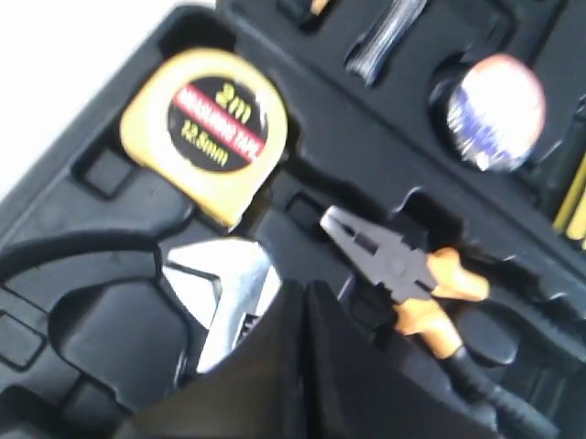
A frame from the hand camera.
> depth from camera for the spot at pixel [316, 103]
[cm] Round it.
approx. 20 cm
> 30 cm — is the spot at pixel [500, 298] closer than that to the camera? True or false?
true
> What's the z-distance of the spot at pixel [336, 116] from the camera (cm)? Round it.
approx. 20 cm
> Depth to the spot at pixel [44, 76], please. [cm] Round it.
approx. 19 cm
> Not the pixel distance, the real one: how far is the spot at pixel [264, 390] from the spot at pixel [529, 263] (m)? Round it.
approx. 0.19 m
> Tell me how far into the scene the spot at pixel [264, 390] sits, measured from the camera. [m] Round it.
approx. 0.07 m
